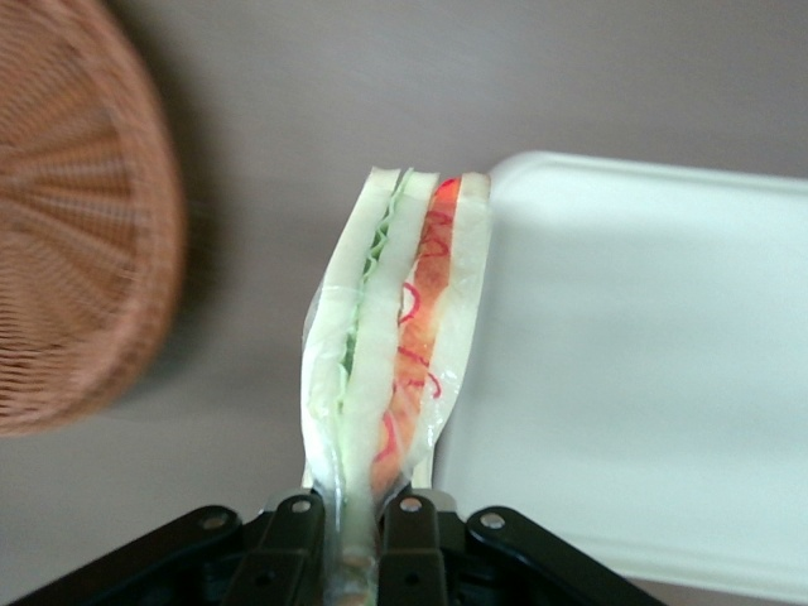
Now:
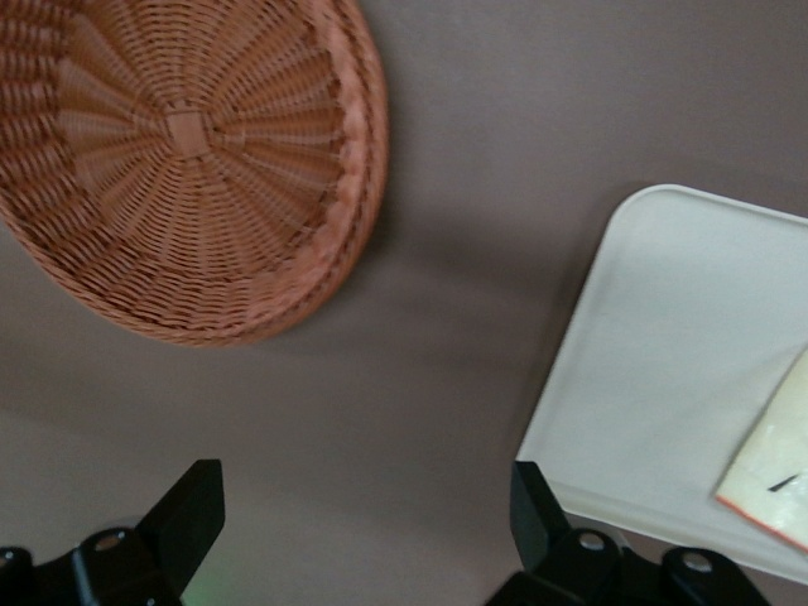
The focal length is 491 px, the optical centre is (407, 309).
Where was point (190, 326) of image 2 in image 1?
[13, 411]
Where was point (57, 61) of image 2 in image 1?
out of view
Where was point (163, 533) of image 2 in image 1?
on the gripper
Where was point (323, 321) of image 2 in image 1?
[184, 374]
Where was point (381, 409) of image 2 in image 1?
[275, 463]
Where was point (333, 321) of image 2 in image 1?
[195, 372]
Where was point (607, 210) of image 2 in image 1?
hidden
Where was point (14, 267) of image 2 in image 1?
out of view
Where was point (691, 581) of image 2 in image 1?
on the gripper
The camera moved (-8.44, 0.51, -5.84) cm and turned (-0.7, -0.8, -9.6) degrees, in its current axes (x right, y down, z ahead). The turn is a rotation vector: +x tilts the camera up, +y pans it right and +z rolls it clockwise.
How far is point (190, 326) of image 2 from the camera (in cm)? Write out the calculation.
Match in image 1: (13, 411)
Lens distortion: small
Corrected for the turn = (13, 411) rotated by (0.7, 0.8, 9.6) degrees = (14, 338)
Disparity in x = 14 - 190 = -176 px
Pixels from centre = 14 - 407 = -393 px
Depth = (focal length * move right - pixels from centre * move ahead) / disparity = (491 * (-8.44) - (-393) * (-5.84)) / (-176) = (-4144.04 - 2295.12) / (-176) = -6439.16 / (-176) = 36.6 cm
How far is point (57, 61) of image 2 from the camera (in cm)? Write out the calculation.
Match in image 1: out of view, so can't triangulate
Depth ~ 34.4 cm
